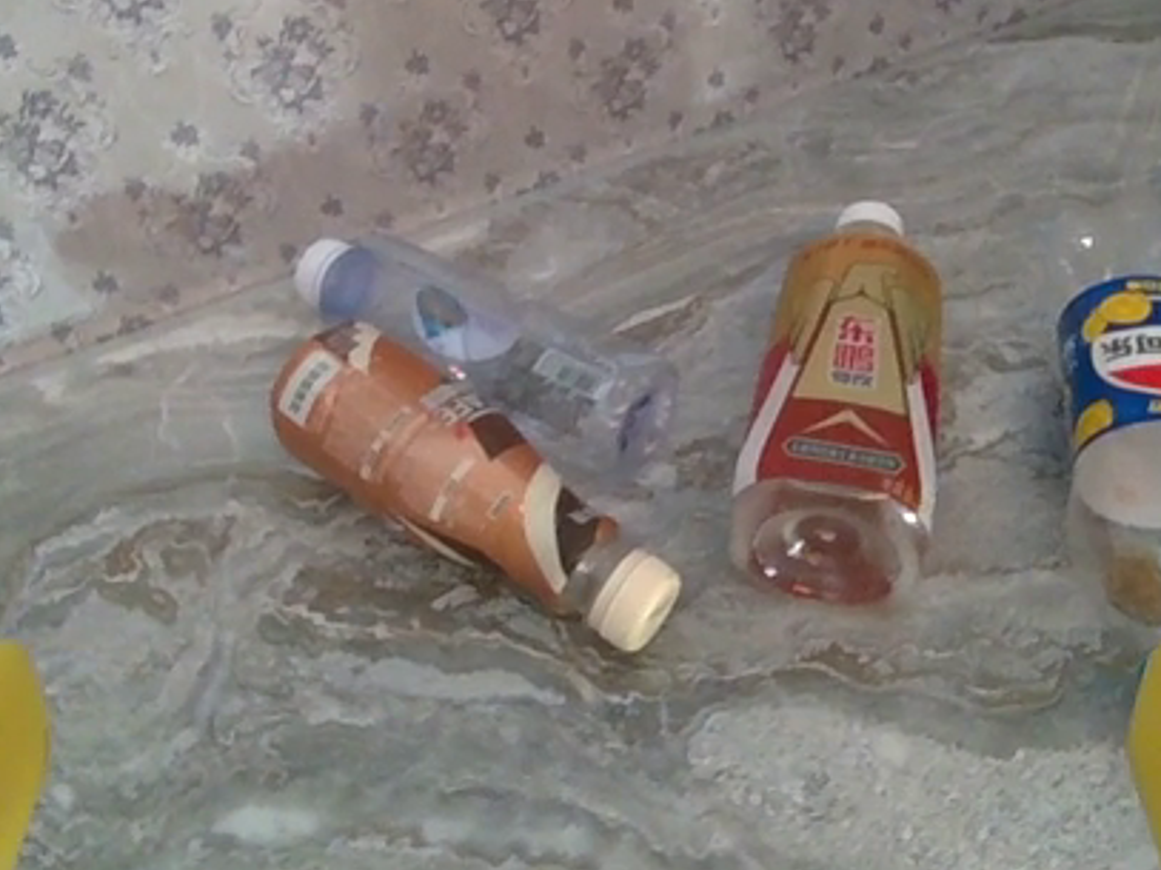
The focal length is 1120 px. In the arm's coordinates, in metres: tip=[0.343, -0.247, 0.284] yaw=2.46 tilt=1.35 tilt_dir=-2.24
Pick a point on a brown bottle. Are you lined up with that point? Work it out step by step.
Brown bottle: pixel (469, 472)
Where the gripper would land if it went straight down: below the image
Error right in the image ≈ -0.051 m
Error up in the image ≈ 0.216 m
Image right, in the arm's axes = (cos(yaw), sin(yaw)) = (cos(2.46), sin(2.46)) = (-0.777, 0.630)
Image up, in the arm's axes = (-sin(yaw), cos(yaw)) = (-0.630, -0.777)
Move = error right × image right + error up × image up = -0.051 × (-0.777, 0.630) + 0.216 × (-0.630, -0.777) = (-0.096, -0.200) m
Goal = tip + move = (0.343, -0.247) + (-0.096, -0.200) = (0.247, -0.447) m
Length of the move = √((-0.096)² + (-0.200)²) = 0.222 m
Lined up (within 0.02 m)? 0.222 ≥ 0.02, so no
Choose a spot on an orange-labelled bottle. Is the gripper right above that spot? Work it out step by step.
Orange-labelled bottle: pixel (845, 415)
Where the gripper would land if it went straight down: below the image
Error right in the image ≈ 0.078 m
Error up in the image ≈ 0.219 m
Image right, in the arm's axes = (cos(yaw), sin(yaw)) = (cos(2.46), sin(2.46)) = (-0.777, 0.630)
Image up, in the arm's axes = (-sin(yaw), cos(yaw)) = (-0.630, -0.777)
Move = error right × image right + error up × image up = 0.078 × (-0.777, 0.630) + 0.219 × (-0.630, -0.777) = (-0.199, -0.121) m
Goal = tip + move = (0.343, -0.247) + (-0.199, -0.121) = (0.144, -0.368) m
Length of the move = √((-0.199)² + (-0.121)²) = 0.233 m
Lined up (within 0.02 m)? 0.233 ≥ 0.02, so no
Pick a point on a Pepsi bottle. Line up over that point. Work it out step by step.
Pepsi bottle: pixel (1151, 429)
Where the gripper would land if it went straight down: below the image
Error right in the image ≈ 0.181 m
Error up in the image ≈ 0.215 m
Image right, in the arm's axes = (cos(yaw), sin(yaw)) = (cos(2.46), sin(2.46)) = (-0.777, 0.630)
Image up, in the arm's axes = (-sin(yaw), cos(yaw)) = (-0.630, -0.777)
Move = error right × image right + error up × image up = 0.181 × (-0.777, 0.630) + 0.215 × (-0.630, -0.777) = (-0.276, -0.053) m
Goal = tip + move = (0.343, -0.247) + (-0.276, -0.053) = (0.067, -0.300) m
Length of the move = √((-0.276)² + (-0.053)²) = 0.281 m
Lined up to begin with (within 0.02 m)? 0.281 ≥ 0.02, so no
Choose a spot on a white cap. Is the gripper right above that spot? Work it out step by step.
White cap: pixel (318, 269)
Where the gripper would land if it went straight down: below the image
Error right in the image ≈ -0.129 m
Error up in the image ≈ 0.343 m
Image right, in the arm's axes = (cos(yaw), sin(yaw)) = (cos(2.46), sin(2.46)) = (-0.777, 0.630)
Image up, in the arm's axes = (-sin(yaw), cos(yaw)) = (-0.630, -0.777)
Move = error right × image right + error up × image up = -0.129 × (-0.777, 0.630) + 0.343 × (-0.630, -0.777) = (-0.116, -0.348) m
Goal = tip + move = (0.343, -0.247) + (-0.116, -0.348) = (0.227, -0.595) m
Length of the move = √((-0.116)² + (-0.348)²) = 0.367 m
Lined up (within 0.02 m)? 0.367 ≥ 0.02, so no
